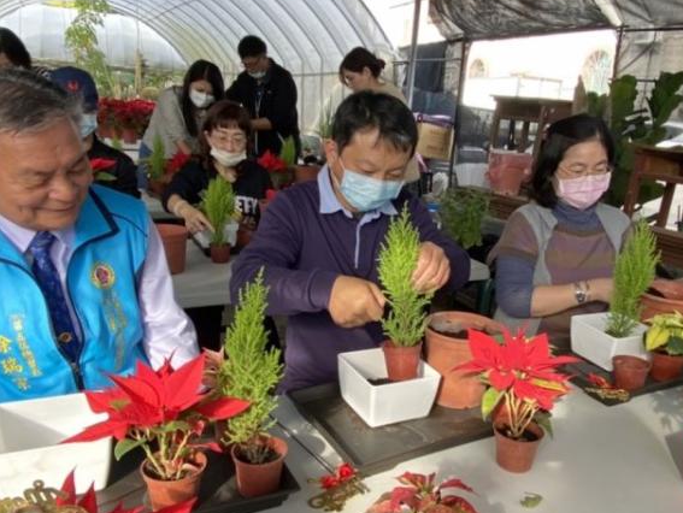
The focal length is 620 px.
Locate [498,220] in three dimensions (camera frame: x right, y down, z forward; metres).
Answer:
(1.12, -0.24, 4.35)

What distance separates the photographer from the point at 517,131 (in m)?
10.2

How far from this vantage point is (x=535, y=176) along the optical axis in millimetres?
2318

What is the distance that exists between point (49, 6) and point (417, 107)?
60.4 feet

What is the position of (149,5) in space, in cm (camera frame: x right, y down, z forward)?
(-611, -805, 2117)

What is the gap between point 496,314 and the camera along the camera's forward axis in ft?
7.63

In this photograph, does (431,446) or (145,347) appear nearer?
(431,446)

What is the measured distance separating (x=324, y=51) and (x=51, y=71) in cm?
1236

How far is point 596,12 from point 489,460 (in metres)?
6.76

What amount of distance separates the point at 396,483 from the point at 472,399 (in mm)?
342

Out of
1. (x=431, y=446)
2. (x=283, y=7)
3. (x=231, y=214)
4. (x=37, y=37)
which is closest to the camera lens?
(x=431, y=446)

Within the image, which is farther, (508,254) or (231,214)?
(231,214)

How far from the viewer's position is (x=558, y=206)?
2.29 m

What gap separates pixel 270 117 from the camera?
5266mm

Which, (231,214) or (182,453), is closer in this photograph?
(182,453)

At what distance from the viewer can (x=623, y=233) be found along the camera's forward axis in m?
2.35

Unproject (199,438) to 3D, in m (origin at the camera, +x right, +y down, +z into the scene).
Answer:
(-0.26, 0.35, 1.17)

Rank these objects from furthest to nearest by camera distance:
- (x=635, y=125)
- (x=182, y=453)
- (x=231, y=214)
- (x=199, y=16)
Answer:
(x=199, y=16) → (x=635, y=125) → (x=231, y=214) → (x=182, y=453)

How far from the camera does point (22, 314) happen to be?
4.57 feet

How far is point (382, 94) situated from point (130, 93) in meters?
17.7

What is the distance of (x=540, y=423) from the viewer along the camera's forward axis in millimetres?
1217

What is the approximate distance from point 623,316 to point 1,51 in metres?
3.84

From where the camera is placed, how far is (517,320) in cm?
220
